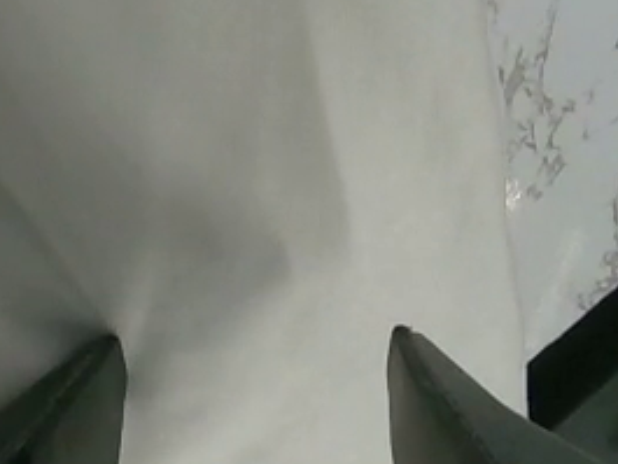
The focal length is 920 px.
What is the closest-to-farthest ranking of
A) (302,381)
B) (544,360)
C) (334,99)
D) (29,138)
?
1. (29,138)
2. (334,99)
3. (302,381)
4. (544,360)

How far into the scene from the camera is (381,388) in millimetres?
200

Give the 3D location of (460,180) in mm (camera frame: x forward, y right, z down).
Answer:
(185, 30, -10)

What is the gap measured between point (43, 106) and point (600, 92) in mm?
135

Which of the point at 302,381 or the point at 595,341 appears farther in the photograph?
the point at 595,341

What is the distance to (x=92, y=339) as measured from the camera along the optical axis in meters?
0.14

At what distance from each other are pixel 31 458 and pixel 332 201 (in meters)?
0.08

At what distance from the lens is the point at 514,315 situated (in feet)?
0.73

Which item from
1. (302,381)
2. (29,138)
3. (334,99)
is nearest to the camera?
(29,138)

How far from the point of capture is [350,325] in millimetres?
183

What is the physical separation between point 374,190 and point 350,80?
25mm

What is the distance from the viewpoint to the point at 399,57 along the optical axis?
0.520ft

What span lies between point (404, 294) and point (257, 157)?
5.7 cm

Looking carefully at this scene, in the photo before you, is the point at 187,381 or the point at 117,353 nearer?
the point at 117,353

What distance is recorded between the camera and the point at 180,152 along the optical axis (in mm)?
138

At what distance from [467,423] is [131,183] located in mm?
62

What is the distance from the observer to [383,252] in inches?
7.09

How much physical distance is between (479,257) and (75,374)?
0.356ft

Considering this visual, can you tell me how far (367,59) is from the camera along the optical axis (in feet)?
0.50

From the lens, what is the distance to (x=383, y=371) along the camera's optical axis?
0.20 meters

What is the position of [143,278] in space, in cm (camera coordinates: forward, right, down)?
(14.4, -2.6, 0.7)

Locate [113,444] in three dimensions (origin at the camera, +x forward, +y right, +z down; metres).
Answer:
(0.135, -0.030, 0.032)

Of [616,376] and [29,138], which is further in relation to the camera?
[616,376]
